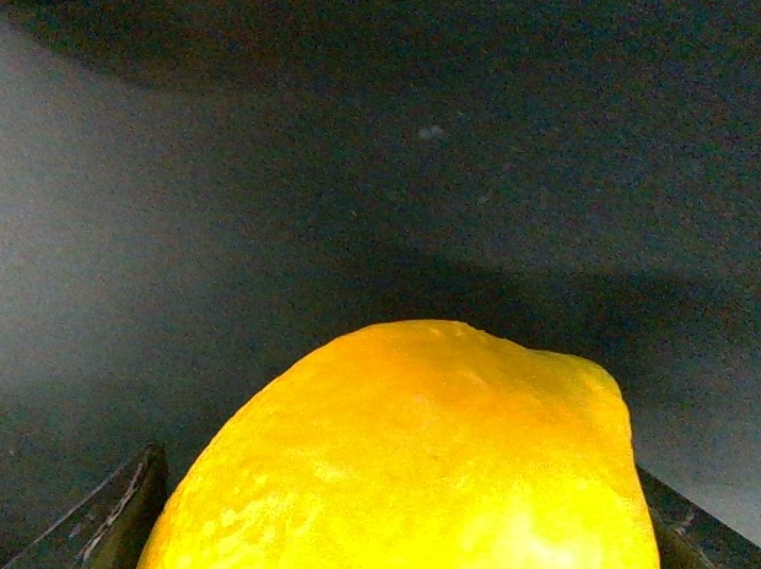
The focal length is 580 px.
| fingertip distance (the lemon) | 4.1 cm |
